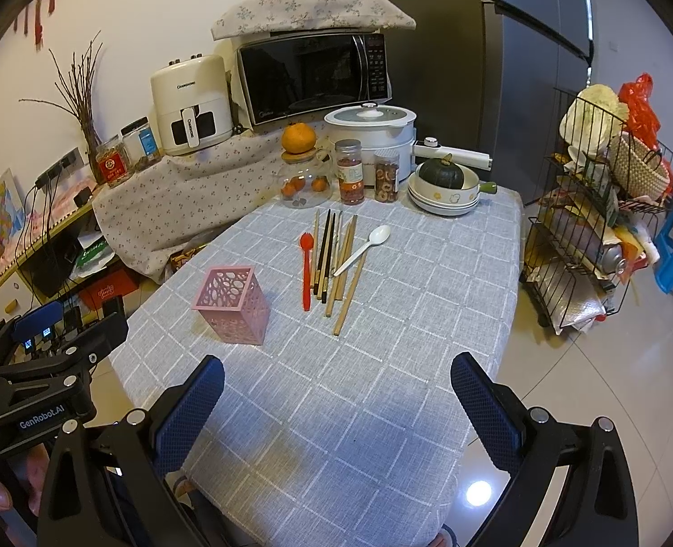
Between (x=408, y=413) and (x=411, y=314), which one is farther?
(x=411, y=314)

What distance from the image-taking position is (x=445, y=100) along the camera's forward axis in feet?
2.492

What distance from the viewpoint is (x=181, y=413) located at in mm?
72

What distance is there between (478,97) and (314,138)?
0.533 meters

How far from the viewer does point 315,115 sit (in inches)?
29.93

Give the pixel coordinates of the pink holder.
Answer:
(233,305)

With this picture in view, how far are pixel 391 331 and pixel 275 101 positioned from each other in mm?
669

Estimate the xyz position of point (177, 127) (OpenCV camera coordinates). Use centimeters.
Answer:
(-45.5, -42.0, 61.7)

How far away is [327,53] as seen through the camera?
60.4 centimetres

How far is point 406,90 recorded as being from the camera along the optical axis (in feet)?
2.946

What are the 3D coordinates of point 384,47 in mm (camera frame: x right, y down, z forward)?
(147, -704, 642)

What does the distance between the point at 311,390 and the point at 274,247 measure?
31.2 cm

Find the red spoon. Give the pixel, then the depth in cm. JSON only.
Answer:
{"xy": [306, 271], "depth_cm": 49.0}

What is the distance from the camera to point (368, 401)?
0.321m

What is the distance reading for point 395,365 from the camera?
35.3 centimetres

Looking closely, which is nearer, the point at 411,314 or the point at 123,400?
the point at 411,314

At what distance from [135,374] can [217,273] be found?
0.806 ft

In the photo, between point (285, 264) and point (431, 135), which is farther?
point (431, 135)

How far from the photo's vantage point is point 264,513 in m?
0.223
